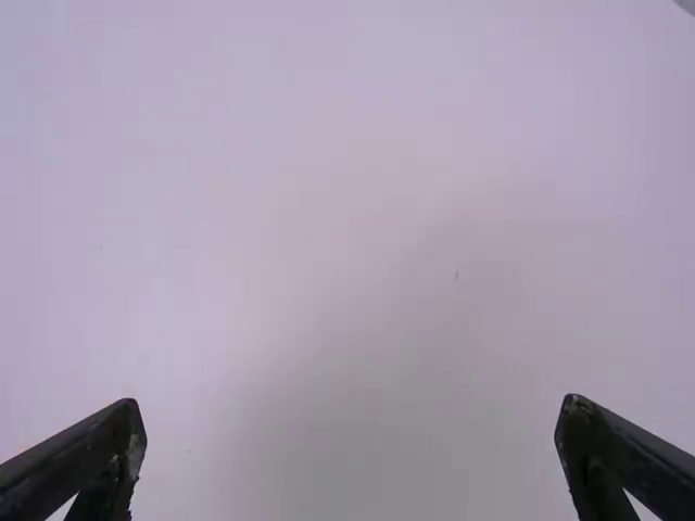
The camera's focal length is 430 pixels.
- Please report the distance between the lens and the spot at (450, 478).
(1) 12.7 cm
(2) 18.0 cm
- 2
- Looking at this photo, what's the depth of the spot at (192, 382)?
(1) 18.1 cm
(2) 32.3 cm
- 1
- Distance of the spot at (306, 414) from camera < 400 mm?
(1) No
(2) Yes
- 2
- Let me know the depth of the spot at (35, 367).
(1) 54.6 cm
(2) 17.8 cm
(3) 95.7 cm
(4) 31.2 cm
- 2
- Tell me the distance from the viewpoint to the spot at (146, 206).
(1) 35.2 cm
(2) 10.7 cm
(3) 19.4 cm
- 3
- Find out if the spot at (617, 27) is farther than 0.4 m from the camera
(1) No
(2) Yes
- 1
